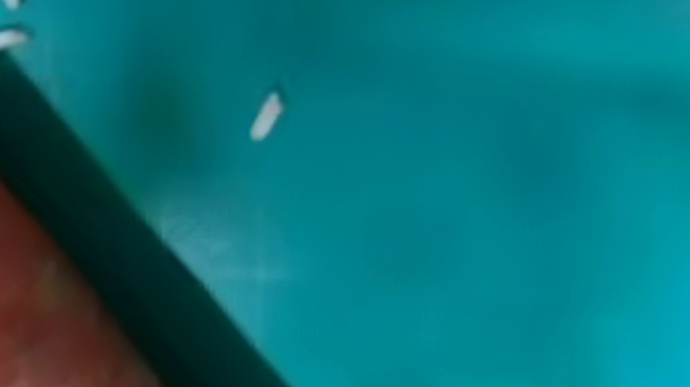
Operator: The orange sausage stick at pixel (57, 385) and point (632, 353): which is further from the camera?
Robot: point (632, 353)
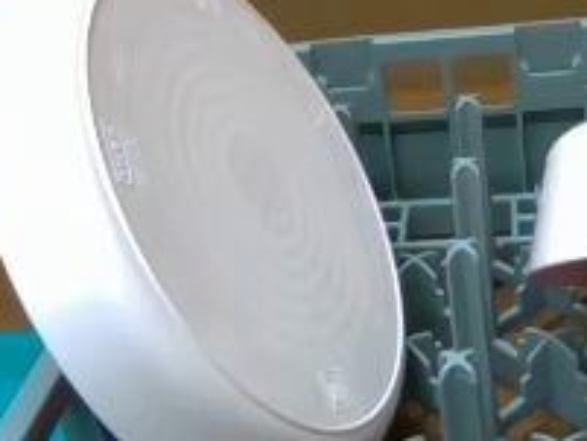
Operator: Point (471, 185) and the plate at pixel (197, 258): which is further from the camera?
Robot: point (471, 185)
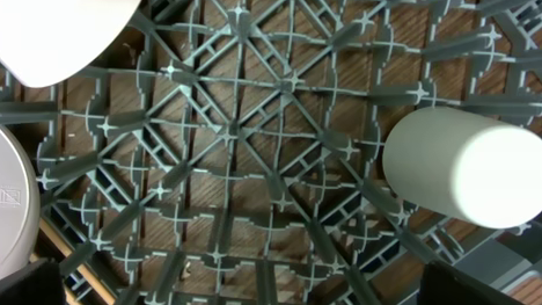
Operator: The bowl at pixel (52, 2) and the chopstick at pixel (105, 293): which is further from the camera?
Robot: chopstick
